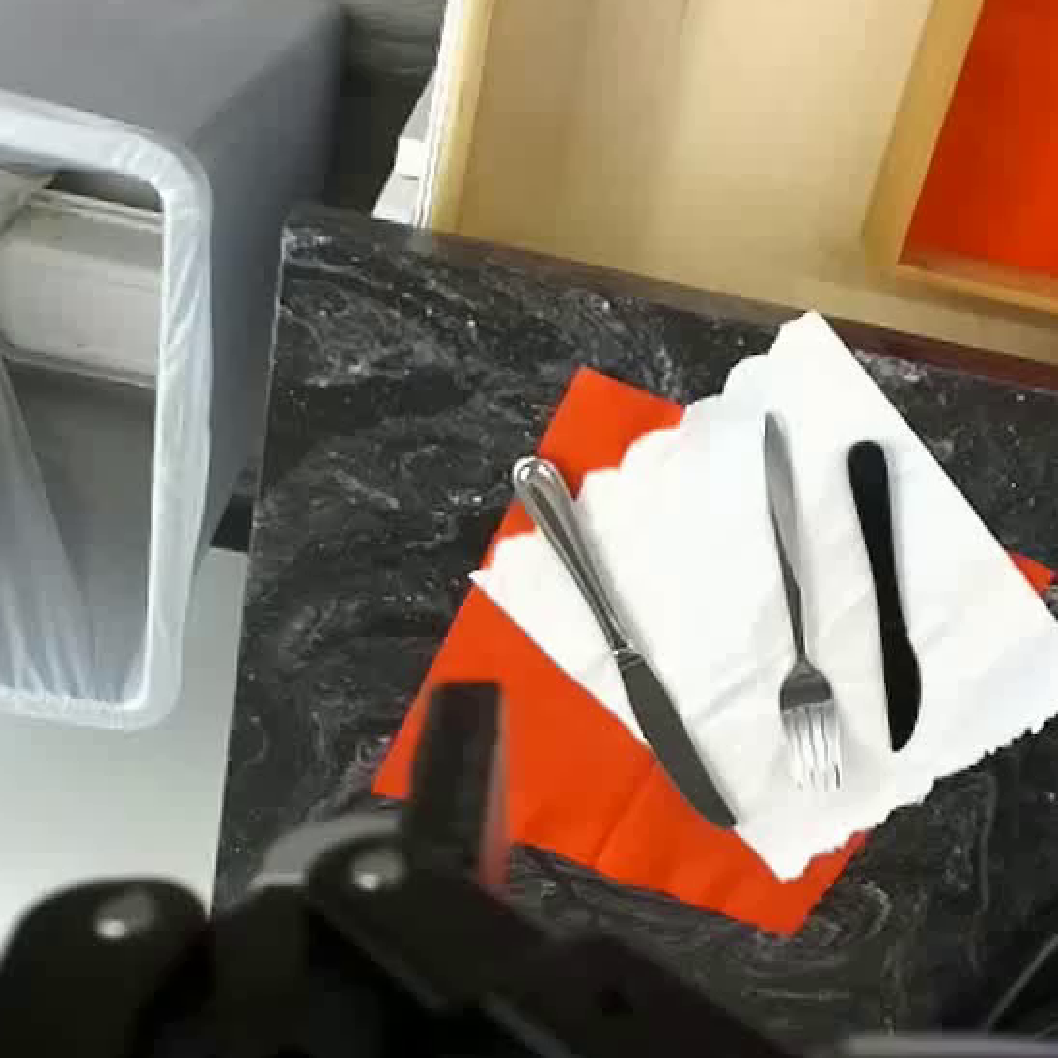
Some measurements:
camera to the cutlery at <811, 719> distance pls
around 69.4 centimetres
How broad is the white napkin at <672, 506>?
around 16.5 centimetres
